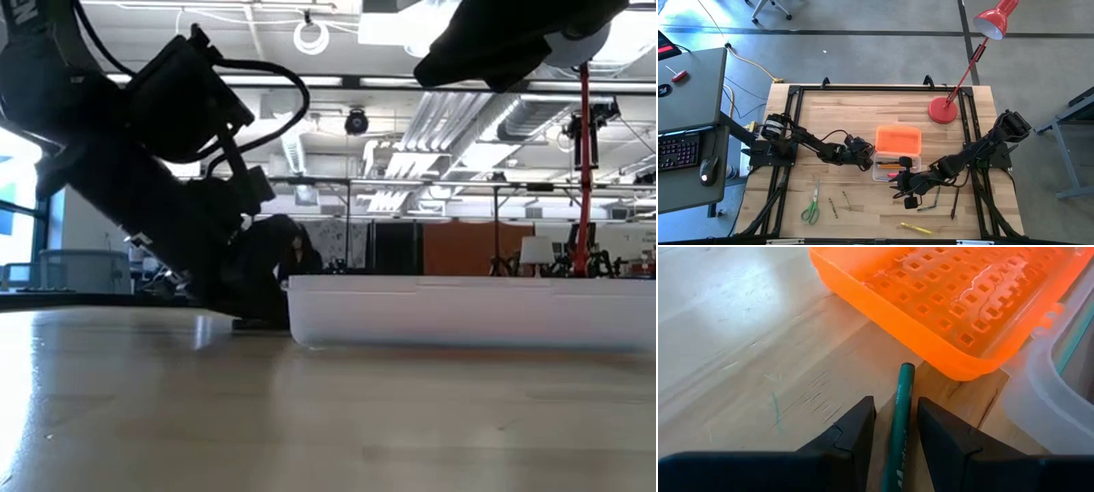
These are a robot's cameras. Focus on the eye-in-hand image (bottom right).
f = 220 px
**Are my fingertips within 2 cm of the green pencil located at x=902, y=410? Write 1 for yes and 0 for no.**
1

